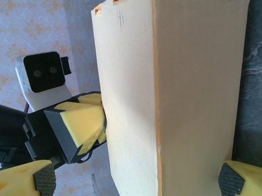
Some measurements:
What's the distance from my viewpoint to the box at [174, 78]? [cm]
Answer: 6.8 centimeters.
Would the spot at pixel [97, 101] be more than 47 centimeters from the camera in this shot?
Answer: No.
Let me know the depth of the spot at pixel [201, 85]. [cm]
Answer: 7.3 centimeters.
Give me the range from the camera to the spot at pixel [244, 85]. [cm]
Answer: 8.6 centimeters.
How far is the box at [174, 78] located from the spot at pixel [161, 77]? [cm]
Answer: 0.5 centimeters.
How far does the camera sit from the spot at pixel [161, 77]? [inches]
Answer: 2.6 inches.
